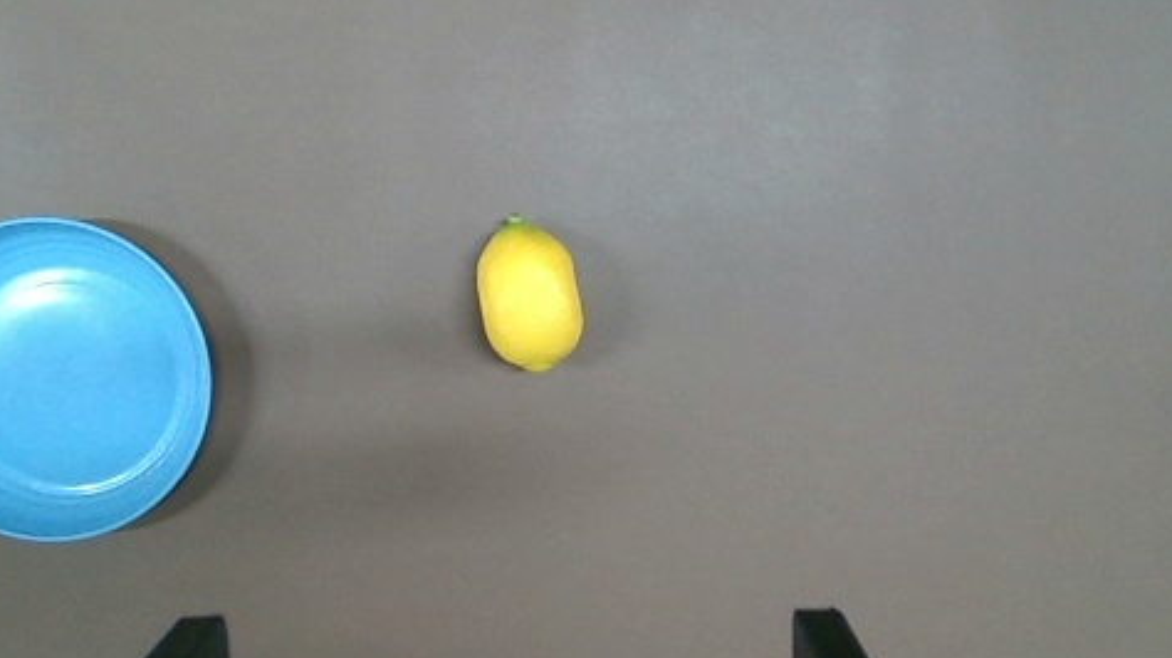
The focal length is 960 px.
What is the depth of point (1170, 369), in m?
0.613
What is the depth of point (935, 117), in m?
0.599
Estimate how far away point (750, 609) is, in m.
0.618
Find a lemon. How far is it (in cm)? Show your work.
Position in the image: (530, 303)
Edges: (513, 216), (542, 369)
Apparent size = sqrt((542 - 513)**2 + (369 - 216)**2) = 156 px
Actual size ~ 9.2 cm
Distance = focal length * actual size / apparent size = 960 * 9.2 / 156 = 56.6 cm
